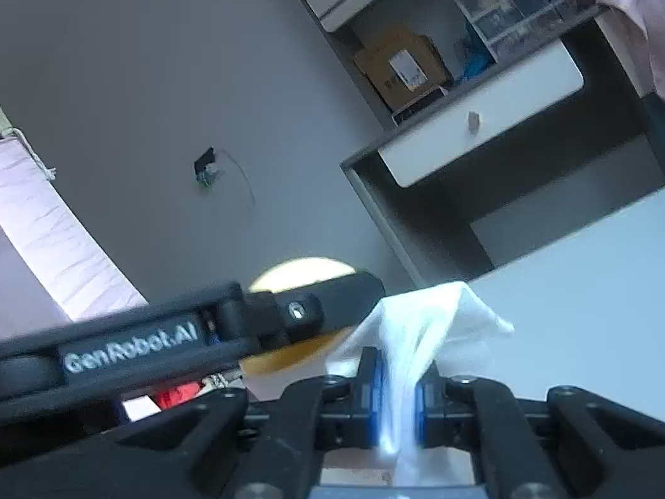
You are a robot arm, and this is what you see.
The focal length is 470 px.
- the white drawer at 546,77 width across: 134 millimeters.
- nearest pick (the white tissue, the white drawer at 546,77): The white tissue.
